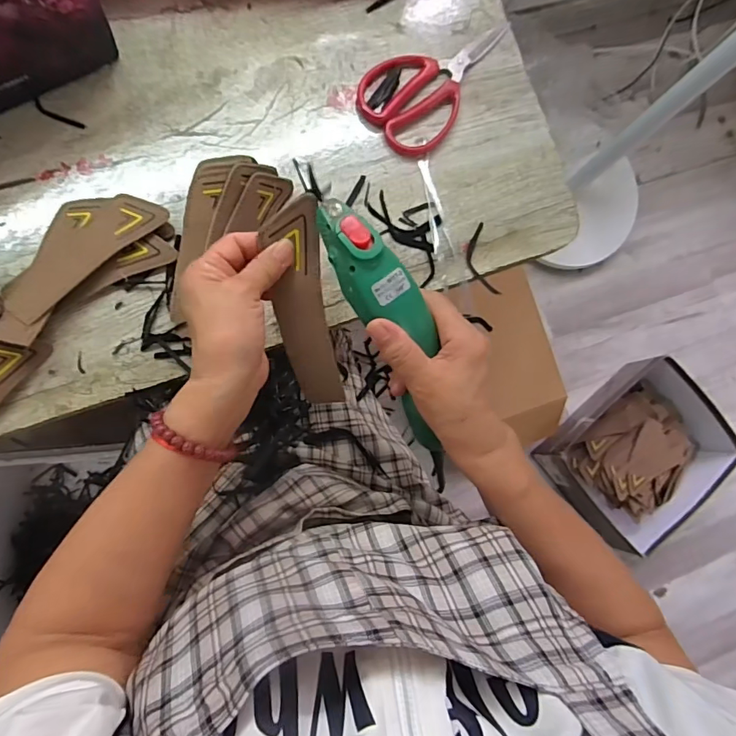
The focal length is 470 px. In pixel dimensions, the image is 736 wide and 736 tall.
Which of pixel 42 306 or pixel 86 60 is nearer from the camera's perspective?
pixel 42 306

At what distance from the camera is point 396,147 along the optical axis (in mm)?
511

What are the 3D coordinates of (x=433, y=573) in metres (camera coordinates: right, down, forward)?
(0.039, 0.125, 0.280)

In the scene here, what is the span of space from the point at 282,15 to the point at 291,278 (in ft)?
1.128

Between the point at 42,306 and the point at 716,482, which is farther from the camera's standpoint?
the point at 716,482

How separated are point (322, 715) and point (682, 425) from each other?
45.93 inches

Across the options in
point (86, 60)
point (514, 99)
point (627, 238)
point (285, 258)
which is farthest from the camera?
point (627, 238)

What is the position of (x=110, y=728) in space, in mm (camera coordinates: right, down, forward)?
(-114, 160, 190)

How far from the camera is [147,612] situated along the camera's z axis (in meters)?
0.295

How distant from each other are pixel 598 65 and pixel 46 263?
129.3 cm

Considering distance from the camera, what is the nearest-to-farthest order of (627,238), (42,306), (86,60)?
(42,306) < (86,60) < (627,238)

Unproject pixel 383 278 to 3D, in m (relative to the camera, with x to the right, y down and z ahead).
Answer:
(0.009, -0.056, 0.315)

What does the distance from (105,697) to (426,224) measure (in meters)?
0.459

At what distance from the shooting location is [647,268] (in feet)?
3.981

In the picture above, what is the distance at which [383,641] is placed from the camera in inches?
7.59

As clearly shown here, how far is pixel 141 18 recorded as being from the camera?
48.5 cm

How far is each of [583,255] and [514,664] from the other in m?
1.094

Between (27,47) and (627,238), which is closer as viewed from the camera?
(27,47)

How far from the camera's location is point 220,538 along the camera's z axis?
0.369 m

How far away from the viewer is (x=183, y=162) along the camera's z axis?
0.471m

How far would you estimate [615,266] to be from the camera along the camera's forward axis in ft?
3.916

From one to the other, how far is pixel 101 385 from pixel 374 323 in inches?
10.77

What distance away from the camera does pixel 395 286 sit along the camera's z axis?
31.7 cm
